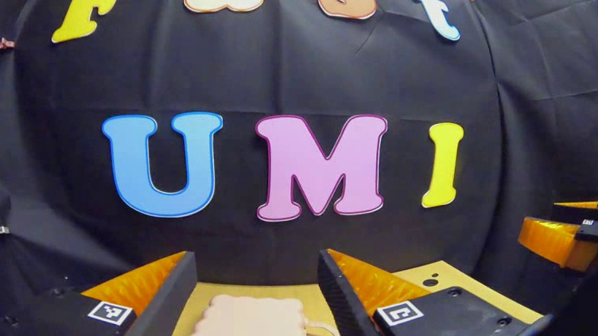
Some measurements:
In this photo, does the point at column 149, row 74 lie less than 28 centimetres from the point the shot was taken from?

nope

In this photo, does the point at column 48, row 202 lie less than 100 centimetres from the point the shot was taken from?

yep

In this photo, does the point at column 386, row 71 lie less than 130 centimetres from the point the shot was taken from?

yep

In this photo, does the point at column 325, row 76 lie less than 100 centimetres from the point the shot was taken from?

yep

